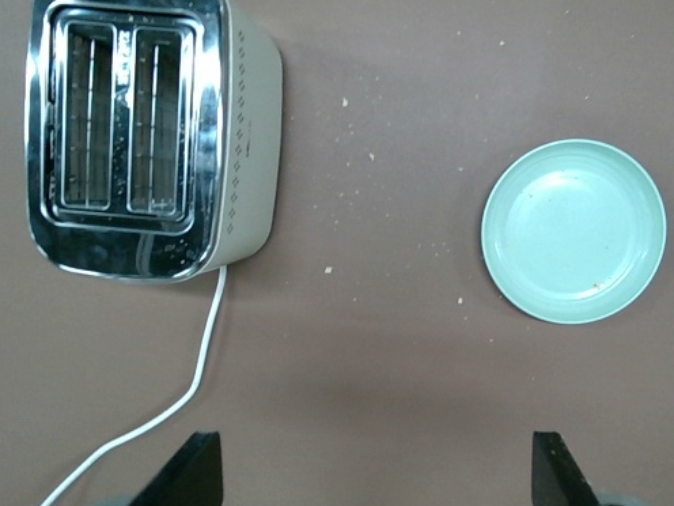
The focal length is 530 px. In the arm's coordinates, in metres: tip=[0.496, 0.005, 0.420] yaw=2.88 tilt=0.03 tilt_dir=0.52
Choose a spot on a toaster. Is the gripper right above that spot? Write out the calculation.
Toaster: at (152, 132)
Where the gripper would land: (412, 257)
Error right in the image ≈ -0.201 m
Error up in the image ≈ 0.125 m
Image right, in the arm's axes = (cos(yaw), sin(yaw)) = (cos(2.88), sin(2.88)) = (-0.966, 0.259)
Image up, in the arm's axes = (-sin(yaw), cos(yaw)) = (-0.259, -0.966)
Move = error right · image right + error up · image up = -0.201 · (-0.966, 0.259) + 0.125 · (-0.259, -0.966) = (0.162, -0.173) m
Target = tip + move = (0.496, 0.005) + (0.162, -0.173) = (0.658, -0.168) m
Distance to move = √(0.162² + (-0.173)²) = 0.237 m
Lined up (within 0.02 m)? 0.237 ≥ 0.02, so no
